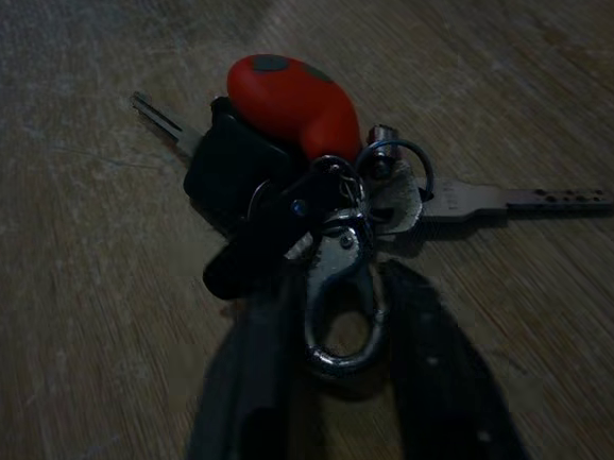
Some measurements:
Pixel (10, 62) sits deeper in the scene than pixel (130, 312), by 6 cm.
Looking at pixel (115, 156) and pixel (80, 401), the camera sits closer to pixel (80, 401).
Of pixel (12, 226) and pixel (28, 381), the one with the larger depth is pixel (12, 226).
